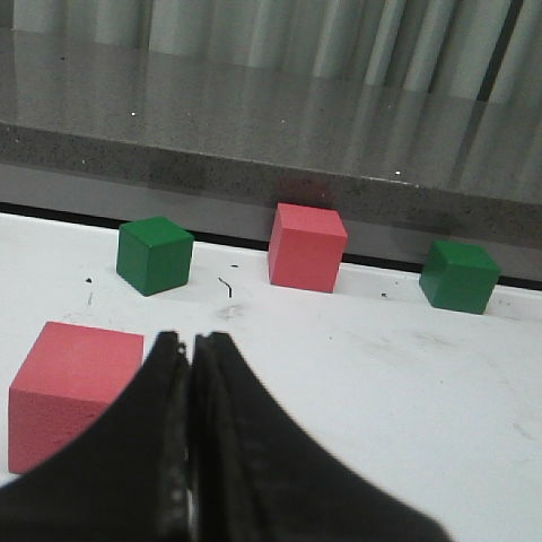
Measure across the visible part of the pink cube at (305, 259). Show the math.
True size ≈ 8.0 cm
Edges: (301, 288), (313, 208)
Size in pixels = √((313 − 301)² + (288 − 208)²) = 81 px
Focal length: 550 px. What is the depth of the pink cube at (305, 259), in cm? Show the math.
Depth = focal length × true size / size in pixels = 550 × 8.0 / 81 = 54.3 cm
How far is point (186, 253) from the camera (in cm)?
48.8
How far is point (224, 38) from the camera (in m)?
1.13
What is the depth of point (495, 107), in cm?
105.6
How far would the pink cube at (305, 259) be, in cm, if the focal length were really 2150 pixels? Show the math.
Depth = focal length × true size / size in pixels = 2150 × 8.0 / 81 = 212.3 cm
